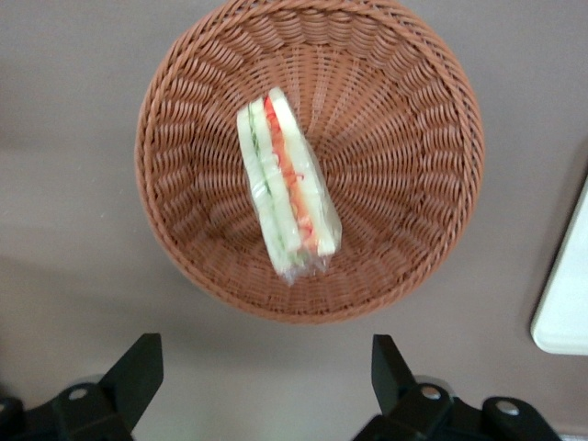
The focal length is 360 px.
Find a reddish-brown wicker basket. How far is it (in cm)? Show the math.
Pixel: (413, 138)
Edges: (136, 161), (482, 161)
Size in the image = 482 − 136 = 346 px
Actual size ≈ 28.7 cm
Distance = focal length × actual size / size in the image = 360 × 28.7 / 346 = 29.9 cm
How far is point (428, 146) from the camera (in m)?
0.325
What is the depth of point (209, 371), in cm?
45.8
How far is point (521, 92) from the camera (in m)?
0.323
